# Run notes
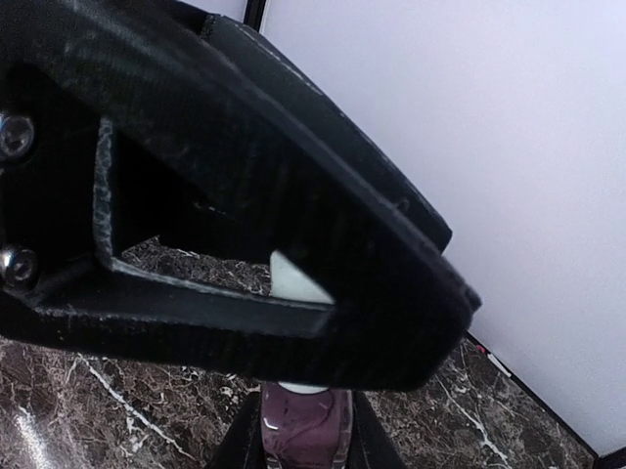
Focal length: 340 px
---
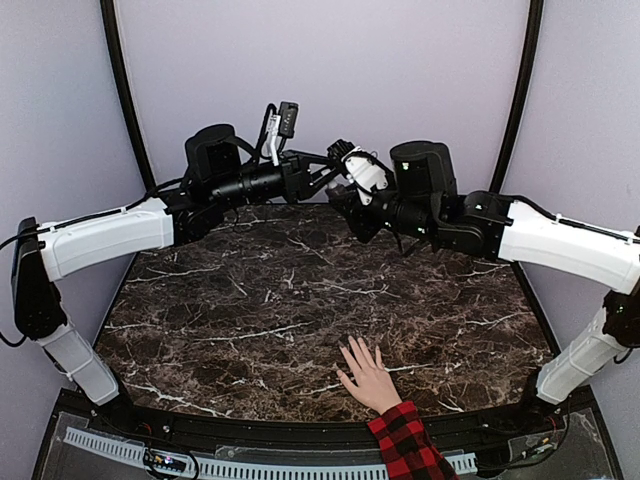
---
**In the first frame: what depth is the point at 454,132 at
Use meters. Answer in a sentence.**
The point at 454,132 lies at roughly 0.475m from the camera.

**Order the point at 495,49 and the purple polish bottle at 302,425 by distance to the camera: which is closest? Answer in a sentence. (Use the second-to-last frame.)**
Out of the point at 495,49 and the purple polish bottle at 302,425, closest to the camera is the purple polish bottle at 302,425.

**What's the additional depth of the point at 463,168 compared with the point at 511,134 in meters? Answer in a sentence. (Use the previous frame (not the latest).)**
The additional distance from the camera to the point at 463,168, beyond the point at 511,134, is 0.075m.

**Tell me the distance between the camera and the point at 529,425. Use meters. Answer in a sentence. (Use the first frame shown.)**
The camera is separated from the point at 529,425 by 0.427m.

